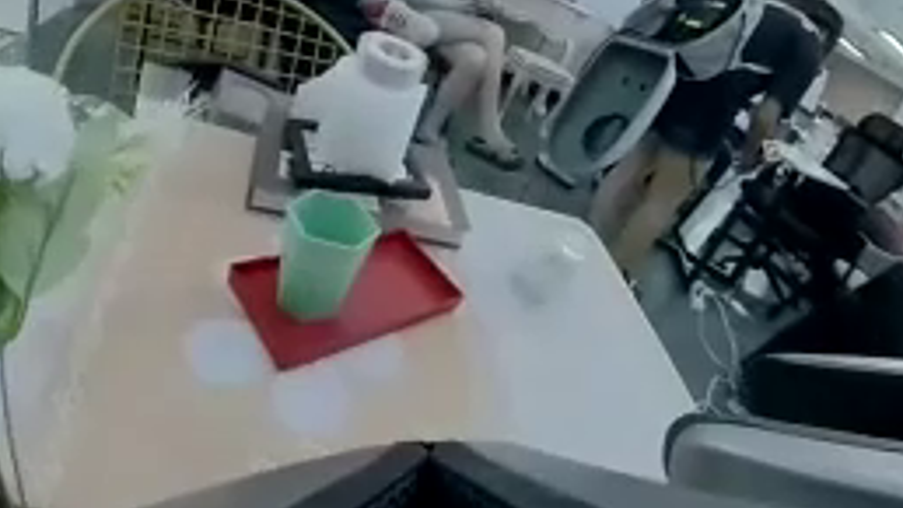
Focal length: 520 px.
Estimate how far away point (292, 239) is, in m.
0.384
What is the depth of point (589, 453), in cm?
40.9
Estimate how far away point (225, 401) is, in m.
0.335
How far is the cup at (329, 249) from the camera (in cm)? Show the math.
Actual span ~ 10.2 cm
Endpoints: (324, 318), (334, 192)
Span in pixels = sqrt((334 - 324)**2 + (318 - 192)**2) = 126 px
Depth = focal length * actual span / span in pixels = 520 * 10.2 / 126 = 42.1 cm
